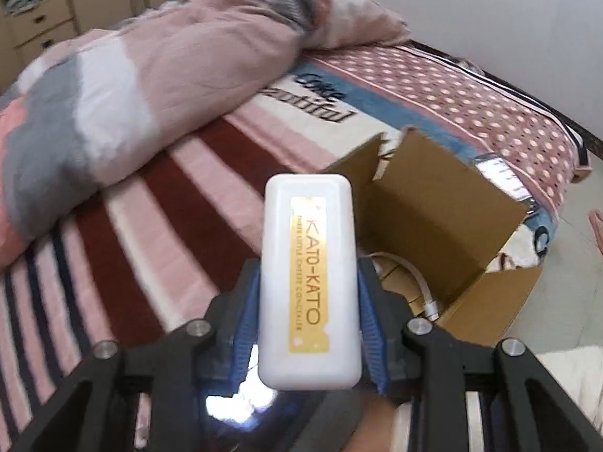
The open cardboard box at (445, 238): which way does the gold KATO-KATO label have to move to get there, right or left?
right

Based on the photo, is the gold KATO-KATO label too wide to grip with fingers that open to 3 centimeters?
No.

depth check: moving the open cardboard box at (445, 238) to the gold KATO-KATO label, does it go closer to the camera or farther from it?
closer

